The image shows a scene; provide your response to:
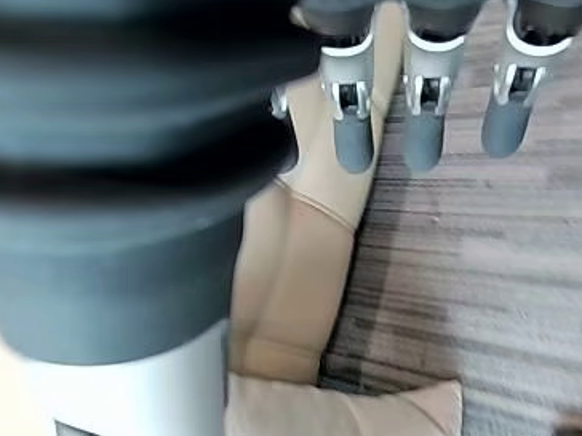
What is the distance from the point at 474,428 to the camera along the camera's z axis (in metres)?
0.597

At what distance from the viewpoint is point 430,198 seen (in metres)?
0.741

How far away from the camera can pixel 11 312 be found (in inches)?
3.04

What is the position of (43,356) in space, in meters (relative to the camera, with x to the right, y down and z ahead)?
(-0.038, 0.022, 0.080)

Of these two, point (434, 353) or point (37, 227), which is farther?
point (434, 353)

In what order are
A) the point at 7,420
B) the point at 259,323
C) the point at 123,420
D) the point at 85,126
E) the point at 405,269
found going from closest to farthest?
1. the point at 85,126
2. the point at 123,420
3. the point at 7,420
4. the point at 259,323
5. the point at 405,269

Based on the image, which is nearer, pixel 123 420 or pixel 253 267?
pixel 123 420

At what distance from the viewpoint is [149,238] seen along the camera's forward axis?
68 millimetres

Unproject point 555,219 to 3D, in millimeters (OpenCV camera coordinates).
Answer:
(342, 3, 630)

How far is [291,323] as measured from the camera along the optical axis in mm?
639

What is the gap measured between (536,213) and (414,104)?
1.843 feet

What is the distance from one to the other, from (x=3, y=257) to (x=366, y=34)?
9.7cm

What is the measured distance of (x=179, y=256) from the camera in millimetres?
74

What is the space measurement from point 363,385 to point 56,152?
2.284ft

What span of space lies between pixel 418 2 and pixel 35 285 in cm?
7.3

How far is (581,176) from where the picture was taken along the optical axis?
0.631 meters

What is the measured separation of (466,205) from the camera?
0.706 meters

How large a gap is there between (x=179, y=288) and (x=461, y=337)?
2.087ft

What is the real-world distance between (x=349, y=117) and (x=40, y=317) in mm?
114

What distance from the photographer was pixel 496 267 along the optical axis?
652 mm

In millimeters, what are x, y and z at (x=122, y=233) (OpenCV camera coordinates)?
(-21, 2, 65)

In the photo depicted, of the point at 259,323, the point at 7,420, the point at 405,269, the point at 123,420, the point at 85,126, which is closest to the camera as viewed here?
the point at 85,126

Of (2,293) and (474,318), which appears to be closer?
(2,293)
